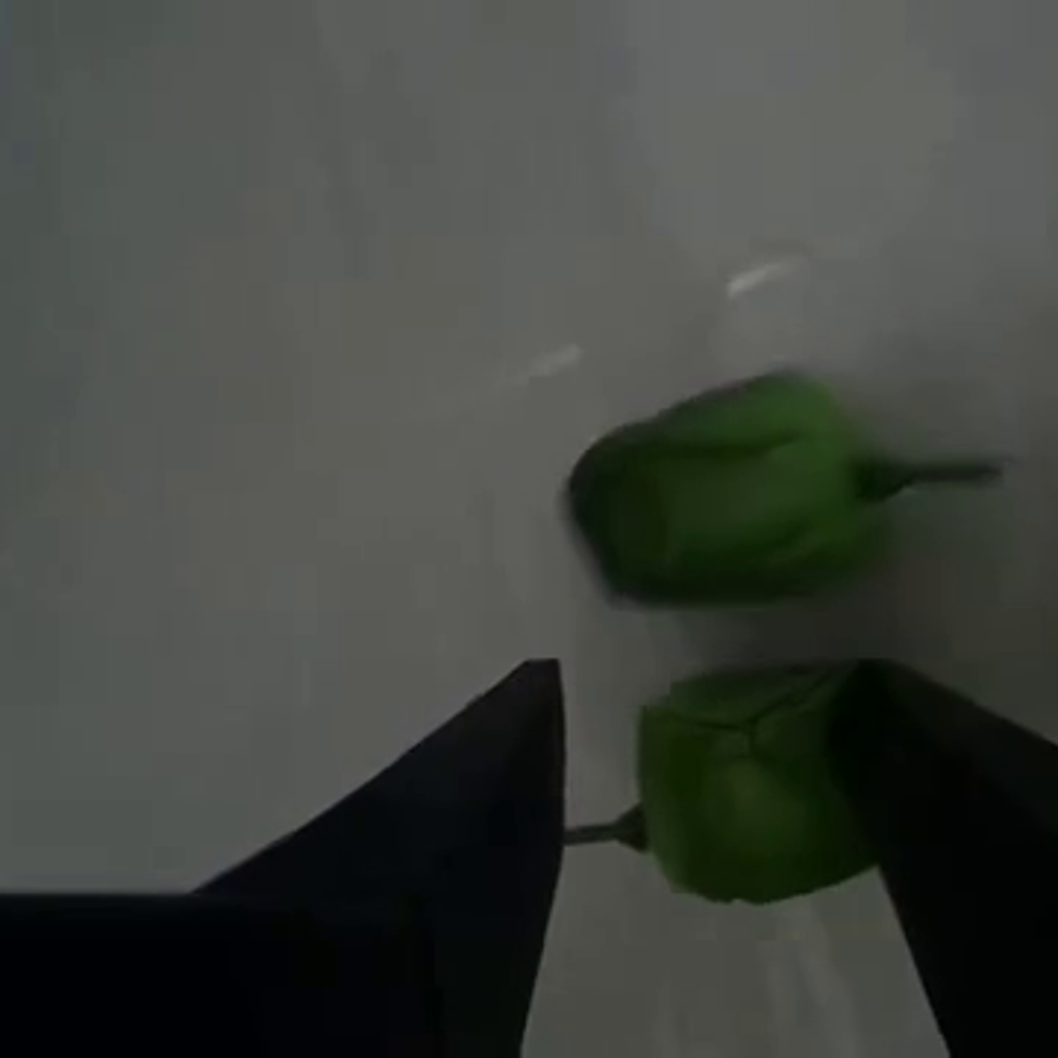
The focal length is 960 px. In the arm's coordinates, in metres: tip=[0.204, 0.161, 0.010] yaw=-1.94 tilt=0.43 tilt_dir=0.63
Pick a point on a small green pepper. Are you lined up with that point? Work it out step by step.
Small green pepper: pixel (730, 489)
Spot straight below the gripper: (743, 677)
Gap right in the image ≈ -0.001 m
Gap up in the image ≈ 0.023 m
Image right, in the arm's axes = (cos(yaw), sin(yaw)) = (cos(-1.94), sin(-1.94)) = (-0.361, -0.933)
Image up, in the arm's axes = (-sin(yaw), cos(yaw)) = (0.933, -0.361)
Move = gap right × image right + gap up × image up = -0.001 × (-0.361, -0.933) + 0.023 × (0.933, -0.361) = (0.022, -0.007) m
Goal = tip + move = (0.204, 0.161) + (0.022, -0.007) = (0.226, 0.154) m
Distance to move = √(0.022² + (-0.007)²) = 0.023 m
Lined up (within 0.02 m)? 0.023 ≥ 0.02, so no
